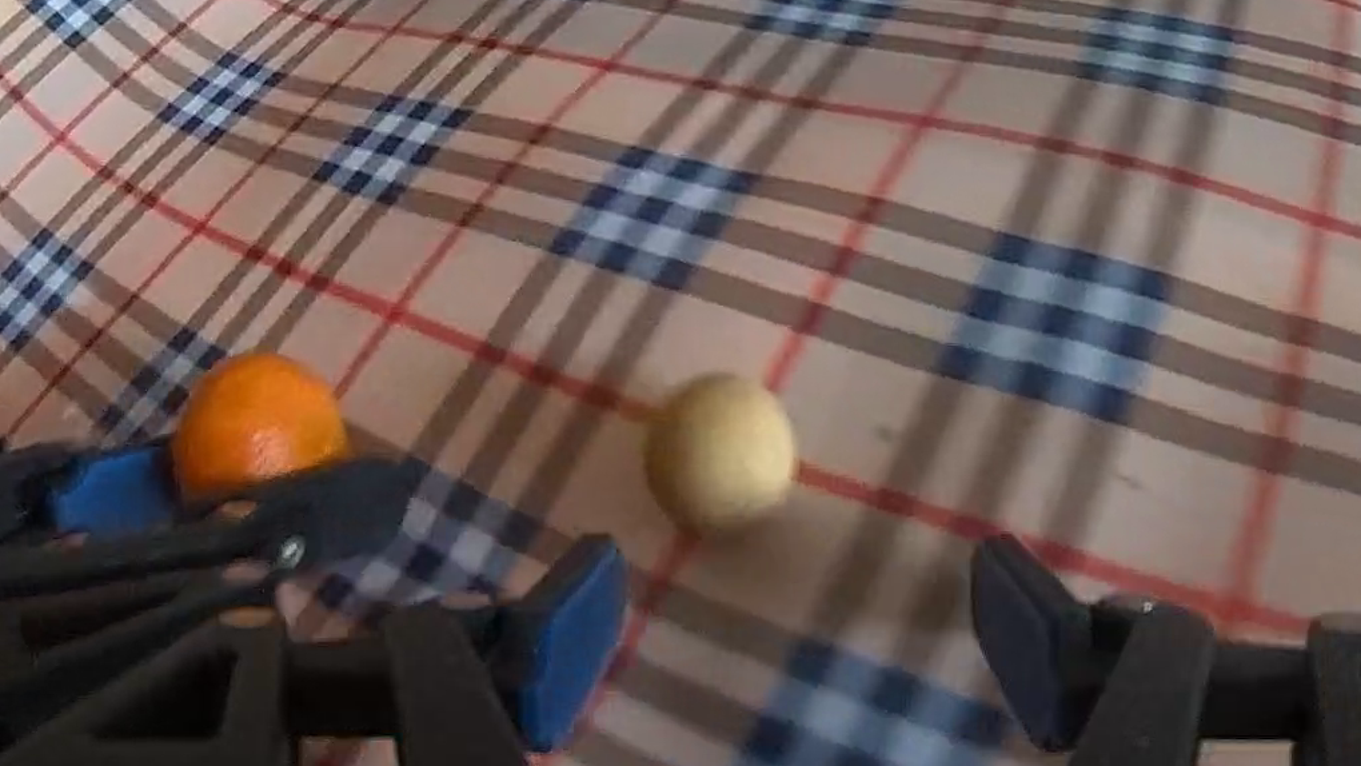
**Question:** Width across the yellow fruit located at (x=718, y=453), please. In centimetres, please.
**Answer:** About 2.8 cm, judging by the image.

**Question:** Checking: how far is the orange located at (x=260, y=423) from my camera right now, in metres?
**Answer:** About 0.172 m.

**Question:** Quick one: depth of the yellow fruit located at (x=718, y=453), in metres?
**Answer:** 0.172 m, roughly.

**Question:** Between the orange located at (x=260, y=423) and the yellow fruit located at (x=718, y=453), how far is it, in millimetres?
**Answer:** Roughly 90 mm.

